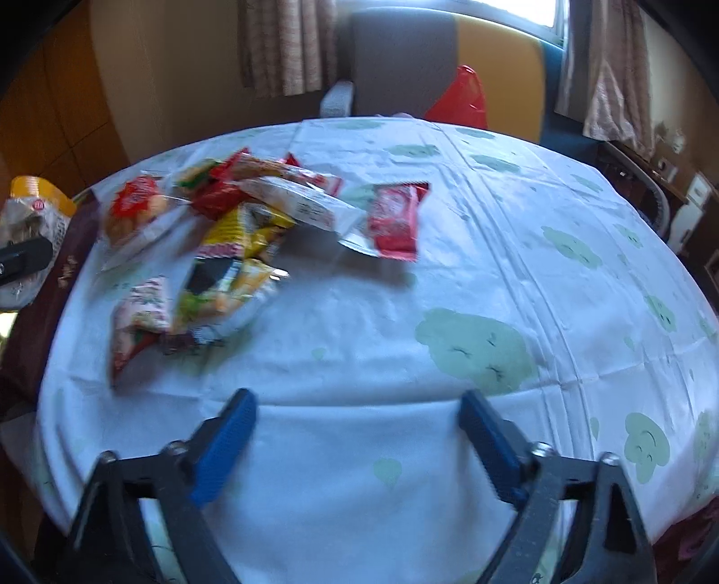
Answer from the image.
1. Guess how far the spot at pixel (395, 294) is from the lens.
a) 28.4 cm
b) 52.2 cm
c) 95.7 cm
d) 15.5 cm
d
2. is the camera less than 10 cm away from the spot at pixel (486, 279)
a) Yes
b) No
b
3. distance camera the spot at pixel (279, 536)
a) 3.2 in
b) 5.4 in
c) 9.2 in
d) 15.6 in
a
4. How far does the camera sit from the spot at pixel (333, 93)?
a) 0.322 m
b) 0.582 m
b
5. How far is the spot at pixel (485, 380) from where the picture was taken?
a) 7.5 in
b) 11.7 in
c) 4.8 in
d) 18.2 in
c
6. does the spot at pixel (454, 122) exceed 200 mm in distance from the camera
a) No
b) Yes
b
